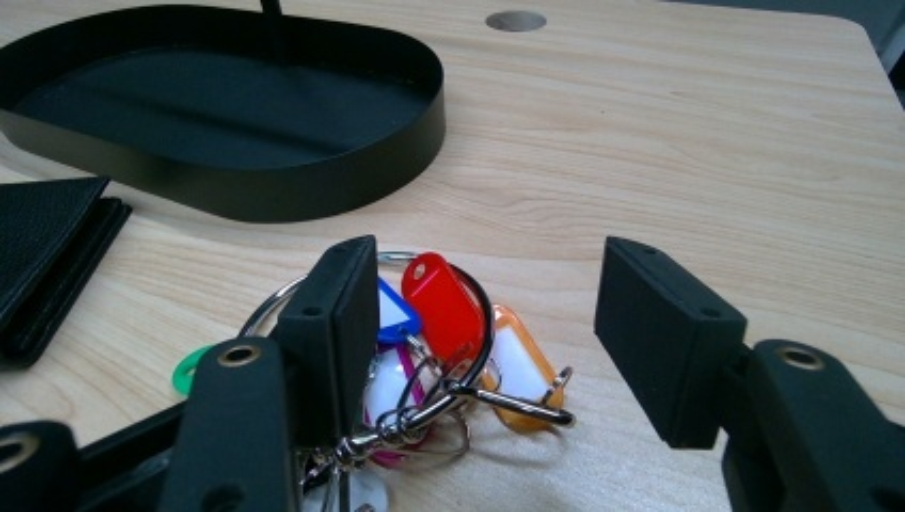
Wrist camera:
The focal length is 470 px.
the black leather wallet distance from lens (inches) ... 7.3
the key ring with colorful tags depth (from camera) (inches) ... 6.6
